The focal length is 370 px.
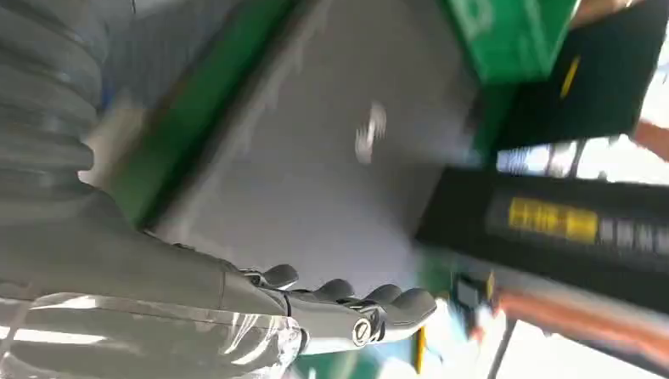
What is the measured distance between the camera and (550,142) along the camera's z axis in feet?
2.11

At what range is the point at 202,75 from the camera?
0.33 metres

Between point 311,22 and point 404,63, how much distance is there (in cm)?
16.3

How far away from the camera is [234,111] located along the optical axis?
12.83 inches

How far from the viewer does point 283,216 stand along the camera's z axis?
1.201 feet

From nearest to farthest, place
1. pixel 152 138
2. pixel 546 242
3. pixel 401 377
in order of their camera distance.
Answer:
pixel 152 138
pixel 546 242
pixel 401 377

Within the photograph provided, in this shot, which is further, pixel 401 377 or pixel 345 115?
pixel 401 377

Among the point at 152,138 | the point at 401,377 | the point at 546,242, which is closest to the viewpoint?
the point at 152,138

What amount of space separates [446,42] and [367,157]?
0.24 metres

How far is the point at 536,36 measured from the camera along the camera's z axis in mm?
547

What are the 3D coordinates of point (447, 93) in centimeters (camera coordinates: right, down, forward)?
(17.7, -14.9, 57.1)

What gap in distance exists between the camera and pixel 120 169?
30.0 cm

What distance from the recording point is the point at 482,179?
0.52 m

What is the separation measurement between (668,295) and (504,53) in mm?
426

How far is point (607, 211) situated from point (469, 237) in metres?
0.16

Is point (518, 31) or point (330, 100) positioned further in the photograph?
point (518, 31)

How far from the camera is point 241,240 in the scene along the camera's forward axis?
335 millimetres

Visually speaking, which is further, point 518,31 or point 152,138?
point 518,31

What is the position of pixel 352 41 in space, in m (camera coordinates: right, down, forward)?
(0.020, -0.160, 0.397)

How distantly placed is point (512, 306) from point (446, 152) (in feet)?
1.35

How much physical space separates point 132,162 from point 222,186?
7.4cm

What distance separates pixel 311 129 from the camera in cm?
37.5

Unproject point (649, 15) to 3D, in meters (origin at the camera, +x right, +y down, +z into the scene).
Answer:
(0.533, -0.295, 0.612)
